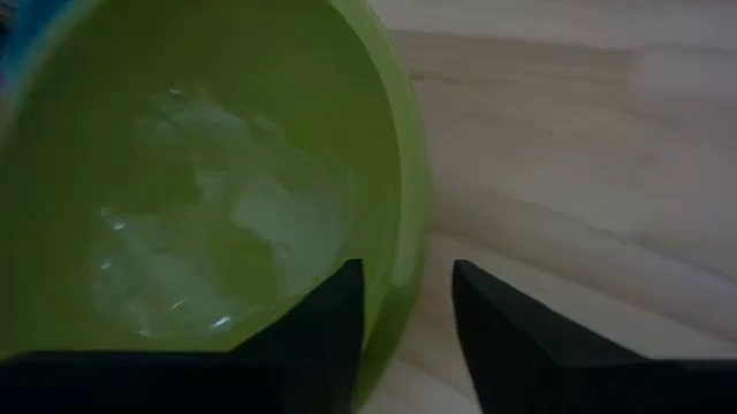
The distance from the camera to the spot at (714, 63) is 12.8 centimeters.
The spot at (36, 221) lies at roughly 16.1 centimeters from the camera.
The range from the camera to the spot at (487, 53) is 16.6 centimeters.
The spot at (679, 40) has a depth from the camera of 13.4 centimeters.
The estimated depth of the spot at (238, 362) from the camera is 3.5 centimeters.
